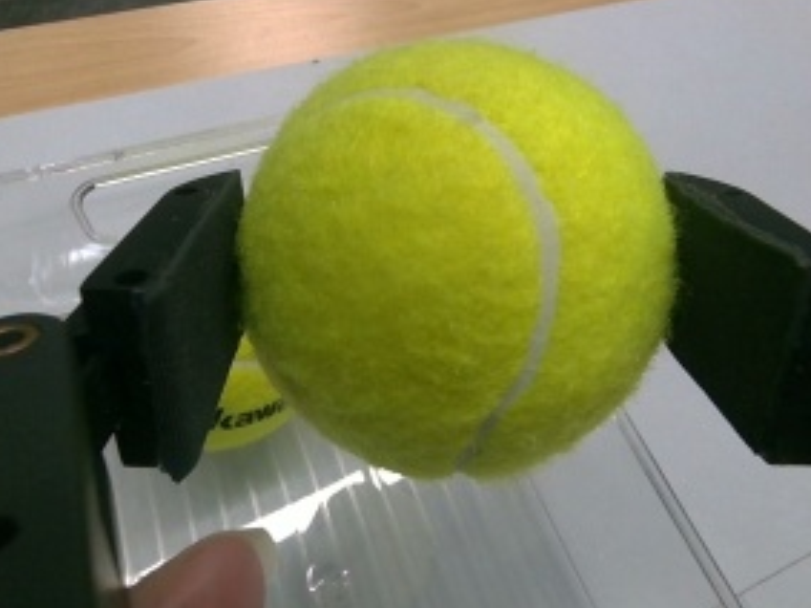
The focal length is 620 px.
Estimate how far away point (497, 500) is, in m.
0.213
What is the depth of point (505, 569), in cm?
20.1
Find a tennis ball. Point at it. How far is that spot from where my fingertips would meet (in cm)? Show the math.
Where the fingertips would meet: pixel (436, 242), depth ≈ 10.8 cm
Tennis ball: pixel (457, 242), depth ≈ 8.0 cm
Ahead = object depth - fingertip depth = 8.0 - 10.8 = -2.8 cm
Right of the fingertips ≈ 0.1 cm
Down from the fingertips ≈ 0.1 cm
Total distance = √(ahead² + right² + down²) = √((-2.8)² + 0.1² + 0.1²) = 2.8 cm
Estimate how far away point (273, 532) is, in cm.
19.9
